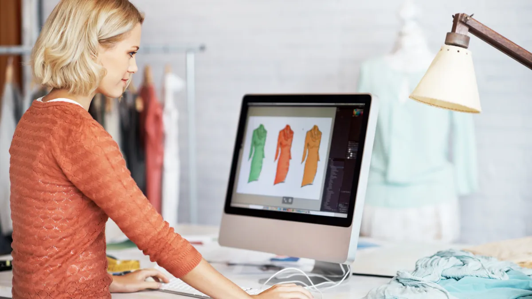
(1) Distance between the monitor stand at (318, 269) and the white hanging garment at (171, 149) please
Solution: Roughly 1.76 m
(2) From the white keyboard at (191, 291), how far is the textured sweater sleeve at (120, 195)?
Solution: Roughly 0.39 m
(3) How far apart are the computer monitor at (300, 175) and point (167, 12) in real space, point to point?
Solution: Roughly 2.54 m
